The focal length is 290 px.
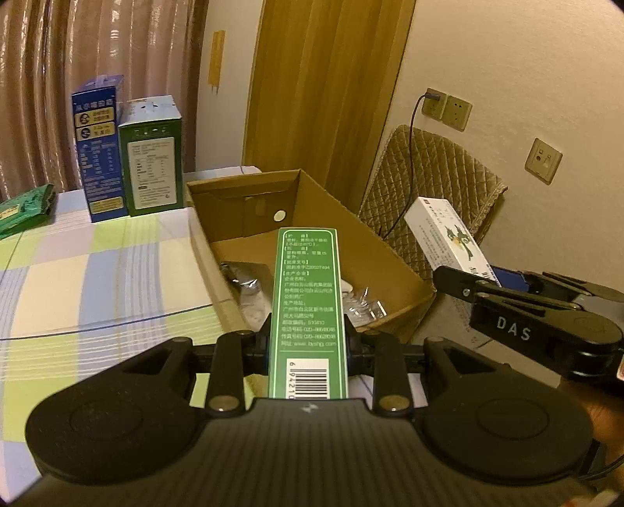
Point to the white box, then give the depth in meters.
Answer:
[448,238], 0.200 meters

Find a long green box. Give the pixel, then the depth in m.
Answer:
[307, 296], 0.121 m

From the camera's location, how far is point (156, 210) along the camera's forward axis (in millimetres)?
558

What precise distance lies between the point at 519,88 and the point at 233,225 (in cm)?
76.5

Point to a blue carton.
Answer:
(97, 144)

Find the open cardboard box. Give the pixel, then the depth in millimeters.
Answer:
(332,218), 473 millimeters

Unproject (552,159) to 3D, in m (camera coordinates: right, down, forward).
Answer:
(0.584, -0.217, 0.493)

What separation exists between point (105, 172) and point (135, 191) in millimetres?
78

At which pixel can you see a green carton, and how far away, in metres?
(154, 155), 0.485 metres

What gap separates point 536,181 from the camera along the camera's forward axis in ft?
1.81

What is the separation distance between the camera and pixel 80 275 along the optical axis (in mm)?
390

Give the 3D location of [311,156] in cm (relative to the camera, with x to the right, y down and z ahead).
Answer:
(0.5, -29.5, 89.2)

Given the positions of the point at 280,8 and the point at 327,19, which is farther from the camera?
the point at 327,19

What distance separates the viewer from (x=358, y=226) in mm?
418

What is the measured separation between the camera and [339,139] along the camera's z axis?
90.4cm

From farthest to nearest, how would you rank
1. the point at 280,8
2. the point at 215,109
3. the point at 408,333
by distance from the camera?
the point at 215,109, the point at 280,8, the point at 408,333

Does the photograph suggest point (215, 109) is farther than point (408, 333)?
Yes

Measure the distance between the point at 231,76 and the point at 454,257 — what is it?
2.882 feet

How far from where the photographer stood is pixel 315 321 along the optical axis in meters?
0.11

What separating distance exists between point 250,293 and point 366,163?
2.701 ft

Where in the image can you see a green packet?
(23, 206)

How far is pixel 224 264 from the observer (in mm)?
419

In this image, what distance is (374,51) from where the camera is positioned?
0.74 meters
